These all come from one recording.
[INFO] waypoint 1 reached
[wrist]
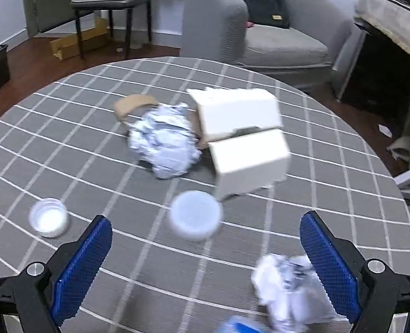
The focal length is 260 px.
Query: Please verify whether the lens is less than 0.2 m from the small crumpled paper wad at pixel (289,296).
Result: Yes.
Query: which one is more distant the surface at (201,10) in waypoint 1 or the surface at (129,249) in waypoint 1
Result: surface at (201,10) in waypoint 1
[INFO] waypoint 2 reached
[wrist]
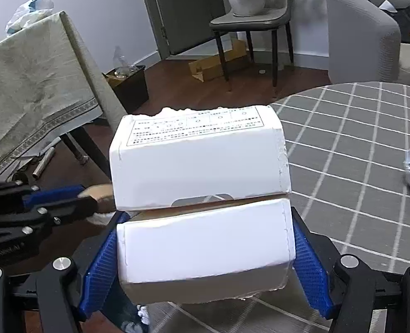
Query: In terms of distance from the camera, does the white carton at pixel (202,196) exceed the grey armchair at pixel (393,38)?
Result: No.
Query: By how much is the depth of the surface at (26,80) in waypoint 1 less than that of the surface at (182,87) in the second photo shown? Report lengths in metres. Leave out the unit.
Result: 0.460
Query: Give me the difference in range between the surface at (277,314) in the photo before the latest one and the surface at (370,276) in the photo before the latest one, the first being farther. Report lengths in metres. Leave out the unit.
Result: 0.054
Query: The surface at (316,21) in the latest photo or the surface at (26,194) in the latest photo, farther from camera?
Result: surface at (316,21) in the latest photo
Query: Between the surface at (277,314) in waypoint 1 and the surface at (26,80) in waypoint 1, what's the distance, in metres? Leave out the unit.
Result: 1.694
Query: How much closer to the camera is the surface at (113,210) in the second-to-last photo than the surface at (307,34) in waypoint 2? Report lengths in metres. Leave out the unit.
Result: 1.222
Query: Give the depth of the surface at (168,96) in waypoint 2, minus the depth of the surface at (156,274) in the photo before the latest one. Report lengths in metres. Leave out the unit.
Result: 1.459
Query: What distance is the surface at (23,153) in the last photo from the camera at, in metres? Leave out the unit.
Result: 0.490
